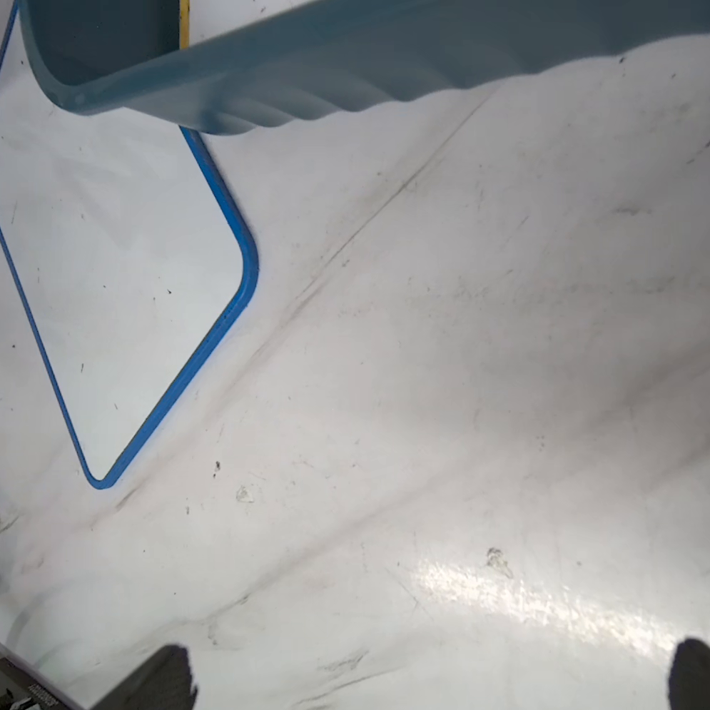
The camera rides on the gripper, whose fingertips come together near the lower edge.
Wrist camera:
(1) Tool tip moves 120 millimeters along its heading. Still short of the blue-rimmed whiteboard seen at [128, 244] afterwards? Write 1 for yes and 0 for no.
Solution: 1
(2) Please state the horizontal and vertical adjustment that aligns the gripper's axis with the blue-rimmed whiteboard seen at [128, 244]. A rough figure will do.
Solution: 18 centimeters left, 4 centimeters up
